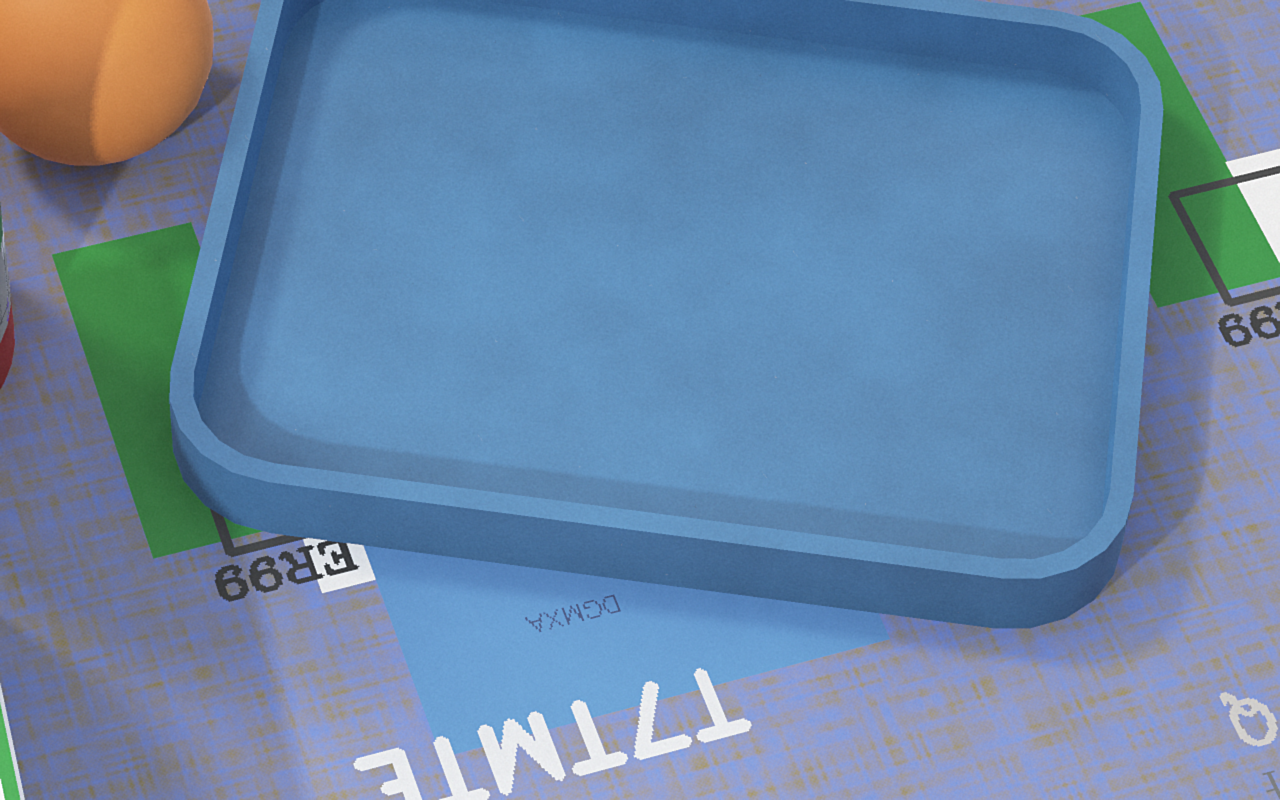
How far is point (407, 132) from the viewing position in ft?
3.517

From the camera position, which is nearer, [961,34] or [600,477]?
[600,477]

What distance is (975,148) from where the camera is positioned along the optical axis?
1.077 metres

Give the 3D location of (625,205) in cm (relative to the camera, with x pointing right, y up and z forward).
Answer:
(-0.3, 4.7, 106.1)

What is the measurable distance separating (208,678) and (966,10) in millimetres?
257

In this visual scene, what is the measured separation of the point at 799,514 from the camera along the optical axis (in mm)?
1008

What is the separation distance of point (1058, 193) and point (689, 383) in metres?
0.108

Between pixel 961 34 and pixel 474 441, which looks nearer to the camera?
pixel 474 441

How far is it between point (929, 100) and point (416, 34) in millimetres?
127

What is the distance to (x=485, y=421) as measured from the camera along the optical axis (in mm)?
1021

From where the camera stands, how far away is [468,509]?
3.233ft

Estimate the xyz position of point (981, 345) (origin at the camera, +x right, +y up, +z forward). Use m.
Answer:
(0.080, 0.013, 1.040)

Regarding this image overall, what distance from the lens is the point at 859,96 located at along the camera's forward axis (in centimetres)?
108.5

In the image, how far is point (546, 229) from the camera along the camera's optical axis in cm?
105.6

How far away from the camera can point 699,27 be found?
3.596ft

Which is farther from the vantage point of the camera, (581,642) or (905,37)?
(905,37)

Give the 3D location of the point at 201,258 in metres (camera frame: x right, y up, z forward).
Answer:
(-0.102, 0.033, 1.024)

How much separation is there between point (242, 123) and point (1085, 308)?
0.205 m

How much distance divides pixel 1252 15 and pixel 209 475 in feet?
0.980

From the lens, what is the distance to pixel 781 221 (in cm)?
106.0

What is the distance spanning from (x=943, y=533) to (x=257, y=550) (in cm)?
15.6
